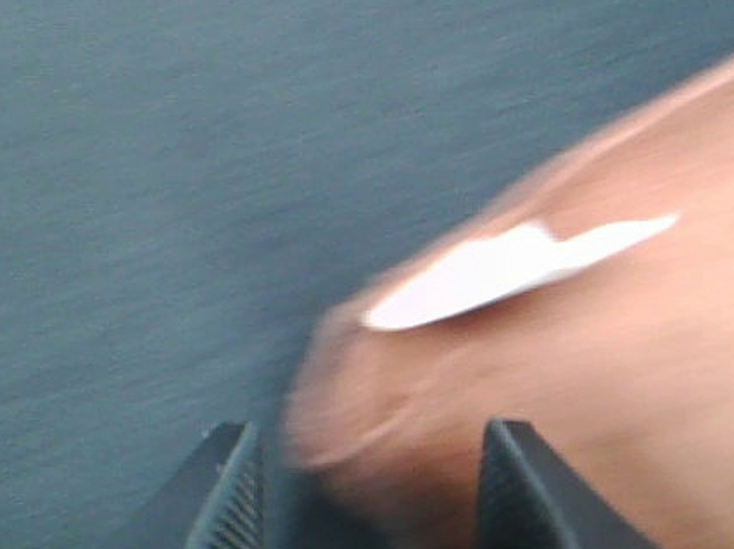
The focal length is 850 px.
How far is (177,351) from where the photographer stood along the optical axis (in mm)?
177

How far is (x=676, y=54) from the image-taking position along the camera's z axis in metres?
0.180

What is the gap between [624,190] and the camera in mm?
166

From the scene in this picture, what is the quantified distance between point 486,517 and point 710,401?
50 millimetres

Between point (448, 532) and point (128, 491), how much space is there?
62 mm

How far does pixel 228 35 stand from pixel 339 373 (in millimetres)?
108

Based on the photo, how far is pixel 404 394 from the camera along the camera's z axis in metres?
0.157

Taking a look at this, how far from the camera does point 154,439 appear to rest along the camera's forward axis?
0.167 metres

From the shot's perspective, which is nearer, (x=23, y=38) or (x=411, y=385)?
(x=411, y=385)

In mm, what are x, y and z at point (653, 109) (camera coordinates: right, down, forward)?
(59, -34, 174)

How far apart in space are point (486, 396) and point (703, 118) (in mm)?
72

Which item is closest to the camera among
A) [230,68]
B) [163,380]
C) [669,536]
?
[669,536]

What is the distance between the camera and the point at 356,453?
0.505 feet

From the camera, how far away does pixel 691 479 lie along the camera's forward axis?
13.6 centimetres

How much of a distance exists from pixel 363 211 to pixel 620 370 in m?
0.064

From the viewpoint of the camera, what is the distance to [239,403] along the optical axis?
16.6cm

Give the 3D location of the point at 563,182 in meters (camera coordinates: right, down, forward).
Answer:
(0.040, -0.019, 0.171)

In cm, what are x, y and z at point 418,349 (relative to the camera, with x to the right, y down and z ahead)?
(1.0, 1.4, 16.1)

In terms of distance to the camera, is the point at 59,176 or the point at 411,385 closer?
the point at 411,385

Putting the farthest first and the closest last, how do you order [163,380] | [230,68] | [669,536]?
[230,68] > [163,380] > [669,536]

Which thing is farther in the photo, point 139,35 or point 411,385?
point 139,35

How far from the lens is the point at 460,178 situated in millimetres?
179

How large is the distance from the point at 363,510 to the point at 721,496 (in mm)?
58
